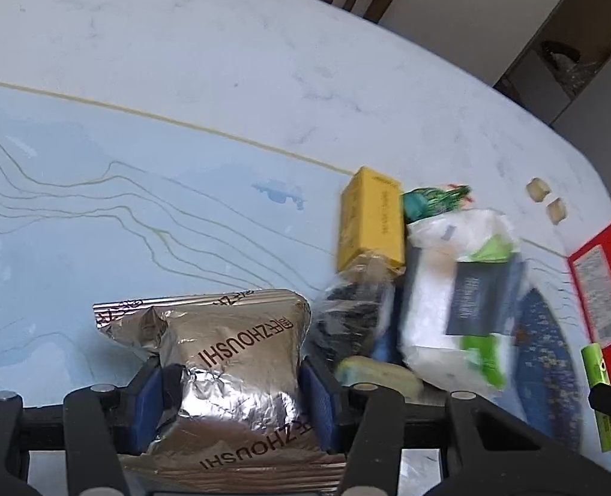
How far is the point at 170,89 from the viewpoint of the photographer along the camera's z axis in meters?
0.312

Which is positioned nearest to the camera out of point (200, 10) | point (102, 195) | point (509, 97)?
point (102, 195)

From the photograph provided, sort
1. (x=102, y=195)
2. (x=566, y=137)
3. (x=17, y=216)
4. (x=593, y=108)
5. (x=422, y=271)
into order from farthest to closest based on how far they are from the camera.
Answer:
(x=566, y=137) → (x=593, y=108) → (x=422, y=271) → (x=102, y=195) → (x=17, y=216)

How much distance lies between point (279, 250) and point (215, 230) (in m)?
0.040

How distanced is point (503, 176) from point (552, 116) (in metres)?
2.604

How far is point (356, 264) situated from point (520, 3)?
1.324 m

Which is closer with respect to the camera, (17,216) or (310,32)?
(17,216)

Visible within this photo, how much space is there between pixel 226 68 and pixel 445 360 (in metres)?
0.282

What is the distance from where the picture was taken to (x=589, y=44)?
236.5 centimetres

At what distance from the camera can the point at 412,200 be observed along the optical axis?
30.8 centimetres

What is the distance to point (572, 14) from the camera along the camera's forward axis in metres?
2.416

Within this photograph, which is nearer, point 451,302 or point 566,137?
point 451,302

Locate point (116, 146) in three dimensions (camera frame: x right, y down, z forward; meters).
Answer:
(-0.118, -0.066, 0.262)

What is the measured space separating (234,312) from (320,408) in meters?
0.048

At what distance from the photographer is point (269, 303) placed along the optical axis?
156 millimetres

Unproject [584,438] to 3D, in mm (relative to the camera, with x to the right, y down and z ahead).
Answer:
(253, 161, 314)

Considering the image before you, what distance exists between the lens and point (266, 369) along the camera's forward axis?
0.135m

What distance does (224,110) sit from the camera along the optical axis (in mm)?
323

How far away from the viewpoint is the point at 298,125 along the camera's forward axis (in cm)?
34.9

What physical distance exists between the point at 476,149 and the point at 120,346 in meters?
0.419

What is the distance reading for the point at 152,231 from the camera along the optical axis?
0.793 feet

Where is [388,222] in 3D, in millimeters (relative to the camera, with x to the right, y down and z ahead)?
(52, -16, 281)
